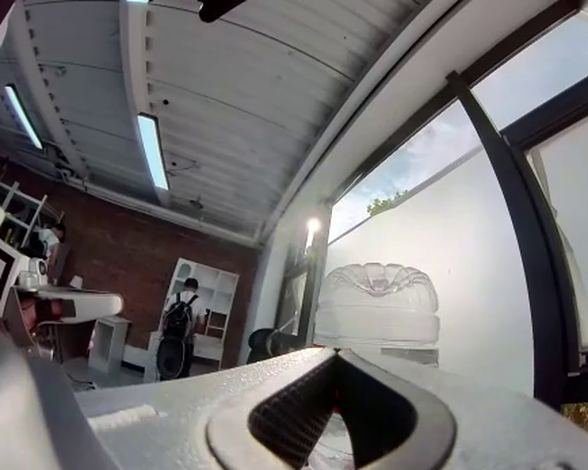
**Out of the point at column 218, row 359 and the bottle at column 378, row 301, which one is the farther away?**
The point at column 218, row 359.

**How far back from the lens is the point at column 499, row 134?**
Approx. 0.51 meters.

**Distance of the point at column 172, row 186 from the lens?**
Approx. 3.16 meters.

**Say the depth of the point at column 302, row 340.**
Approx. 1.67 meters.

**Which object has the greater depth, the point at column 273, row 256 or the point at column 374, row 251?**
The point at column 273, row 256.

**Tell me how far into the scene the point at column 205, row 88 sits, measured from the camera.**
Approx. 1.64 meters.

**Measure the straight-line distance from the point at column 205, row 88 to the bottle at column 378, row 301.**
Approx. 2.19 meters.

